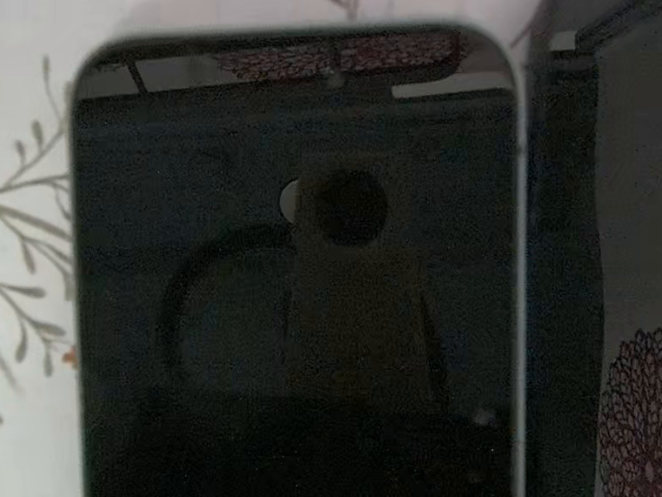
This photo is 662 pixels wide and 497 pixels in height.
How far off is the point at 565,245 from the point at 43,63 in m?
0.091

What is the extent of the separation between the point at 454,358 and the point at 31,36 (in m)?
0.085

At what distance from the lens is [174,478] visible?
89mm

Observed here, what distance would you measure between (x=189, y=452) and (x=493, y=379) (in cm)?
4.8

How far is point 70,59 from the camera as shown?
9.6 centimetres

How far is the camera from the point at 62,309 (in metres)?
0.099

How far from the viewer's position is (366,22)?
9.9cm

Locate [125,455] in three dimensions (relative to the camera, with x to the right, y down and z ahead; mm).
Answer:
(-32, 30, 89)

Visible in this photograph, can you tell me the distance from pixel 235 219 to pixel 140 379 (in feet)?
0.090

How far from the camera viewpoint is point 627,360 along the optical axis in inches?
3.89

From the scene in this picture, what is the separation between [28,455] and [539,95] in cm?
10.4

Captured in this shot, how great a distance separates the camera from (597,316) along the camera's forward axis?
0.321 feet

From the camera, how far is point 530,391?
0.098 metres

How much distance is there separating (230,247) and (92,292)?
0.023 metres

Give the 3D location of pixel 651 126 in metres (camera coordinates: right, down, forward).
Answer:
(0.050, -0.018, 0.095)

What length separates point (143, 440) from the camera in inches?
3.49

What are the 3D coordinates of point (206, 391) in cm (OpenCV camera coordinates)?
(-1.9, 2.0, 8.8)

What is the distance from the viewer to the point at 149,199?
87mm
